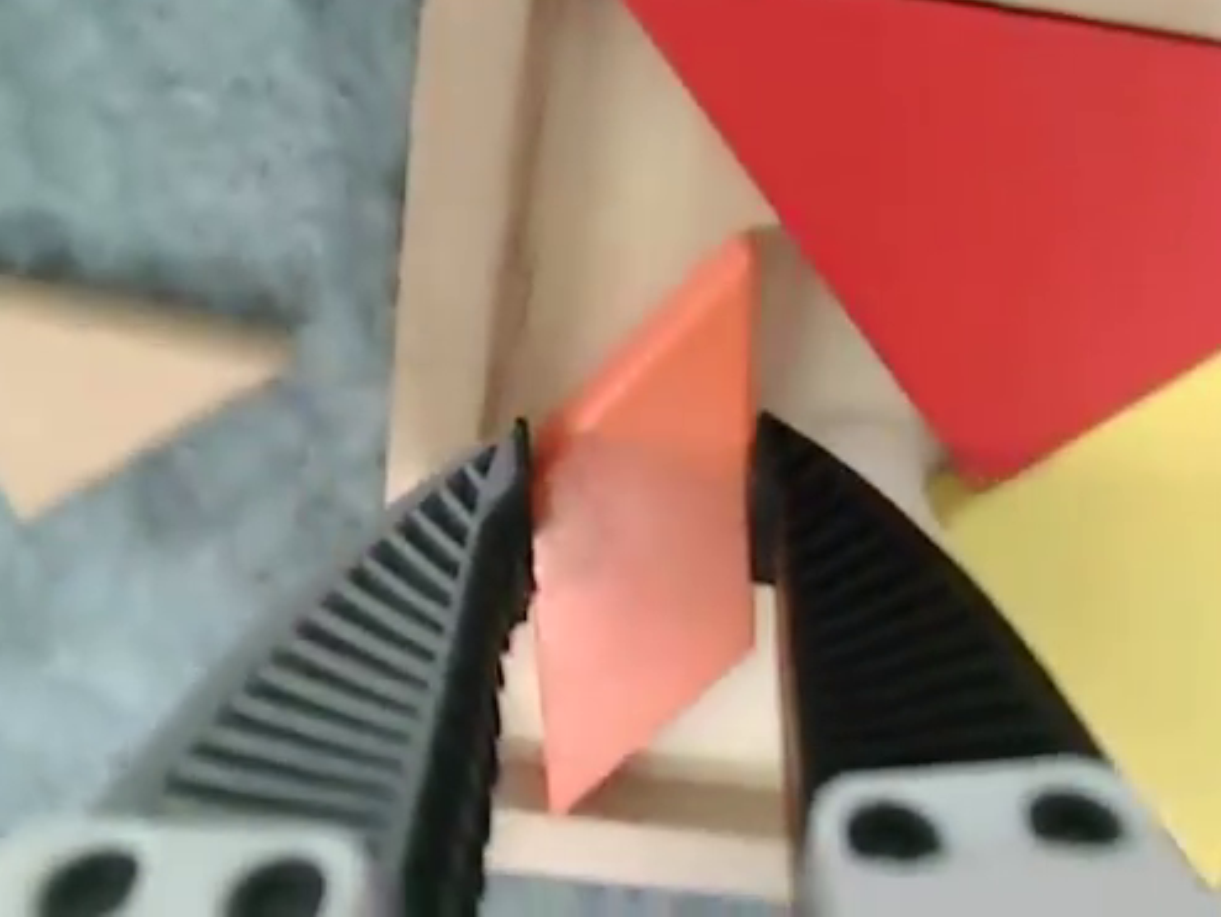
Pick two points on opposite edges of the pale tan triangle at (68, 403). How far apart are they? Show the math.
Physical size ≈ 2.4 cm
Edge pixels: (46, 506), (92, 296)
Size in the image = √((92 - 46)² + (506 - 296)²) = 215 px
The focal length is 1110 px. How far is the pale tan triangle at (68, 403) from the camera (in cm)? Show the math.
Depth = focal length × physical size / size in the image = 1110 × 2.4 / 215 = 12.4 cm
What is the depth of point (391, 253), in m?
0.122
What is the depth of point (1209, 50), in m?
0.108
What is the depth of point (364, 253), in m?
0.122
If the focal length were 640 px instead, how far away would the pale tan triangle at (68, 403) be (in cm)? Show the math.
Depth = focal length × physical size / size in the image = 640 × 2.4 / 215 = 7.1 cm
